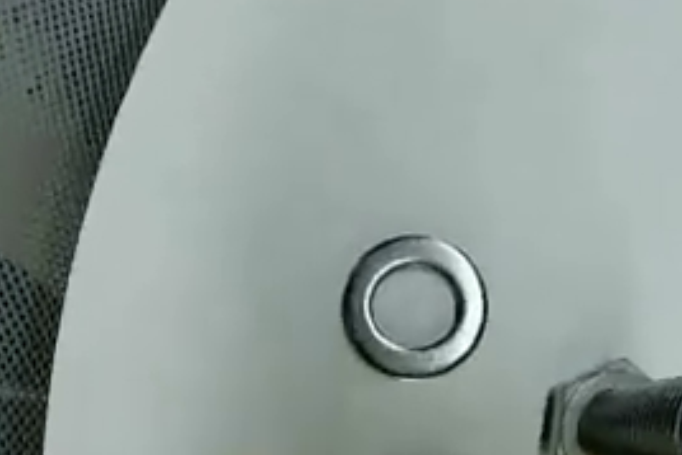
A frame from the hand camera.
How wide does the washer seen at (410, 250) measure (inches)? -> 1.4
i need the depth for the washer seen at (410, 250)
Measure in inches. -> 5.5
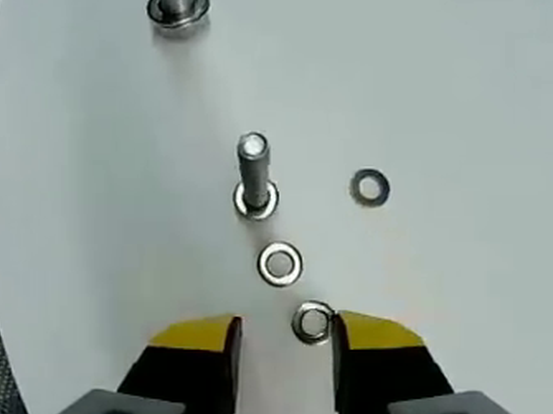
How wide does the small washer seen at (279, 248) measure (inches)? -> 0.7
i need the depth for the small washer seen at (279, 248)
Measure in inches. -> 5.8
